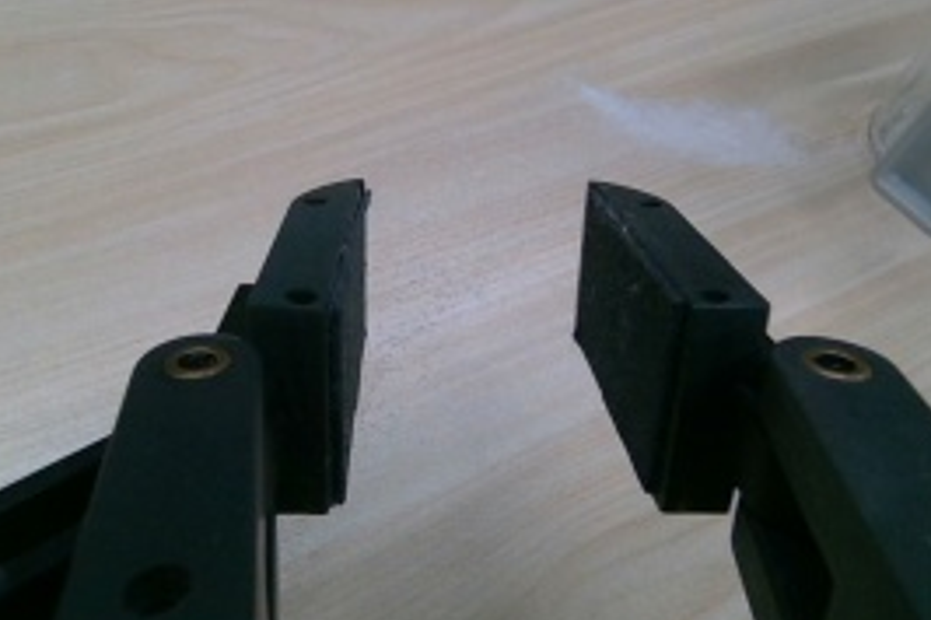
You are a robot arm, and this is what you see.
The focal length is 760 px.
Need the faint white dusting's length. Answer in a sentence. My estimate is 0.057 metres.
